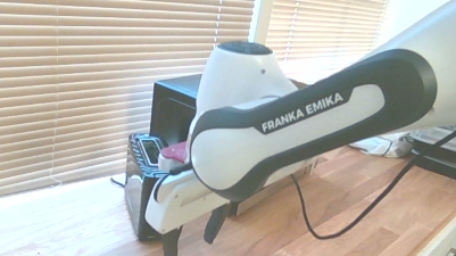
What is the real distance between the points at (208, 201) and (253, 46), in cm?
22.9
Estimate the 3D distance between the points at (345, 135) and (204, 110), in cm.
22.4
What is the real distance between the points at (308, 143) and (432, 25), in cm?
13.6
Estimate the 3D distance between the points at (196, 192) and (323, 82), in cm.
28.5
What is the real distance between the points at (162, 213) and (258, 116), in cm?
22.5
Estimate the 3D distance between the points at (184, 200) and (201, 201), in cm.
3.7
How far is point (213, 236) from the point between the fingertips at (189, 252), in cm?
4.7
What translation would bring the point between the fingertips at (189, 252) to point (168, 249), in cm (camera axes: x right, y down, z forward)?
-2.7, -1.3, -5.6
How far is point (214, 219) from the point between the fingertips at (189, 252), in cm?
6.8
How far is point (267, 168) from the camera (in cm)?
43.4
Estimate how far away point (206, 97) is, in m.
0.556
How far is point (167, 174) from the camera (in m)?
0.574
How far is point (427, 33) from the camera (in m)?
0.358
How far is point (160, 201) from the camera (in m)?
0.587
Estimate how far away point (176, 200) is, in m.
0.592
